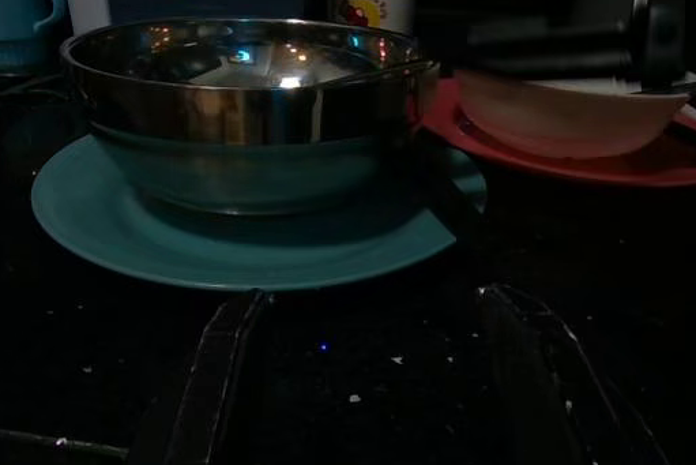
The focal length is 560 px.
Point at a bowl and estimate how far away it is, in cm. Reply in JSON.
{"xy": [222, 116], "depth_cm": 19.9}
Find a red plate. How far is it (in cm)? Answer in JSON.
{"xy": [668, 161], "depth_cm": 33.2}
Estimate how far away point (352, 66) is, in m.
0.303
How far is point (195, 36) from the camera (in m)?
0.309
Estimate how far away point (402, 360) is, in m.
0.184
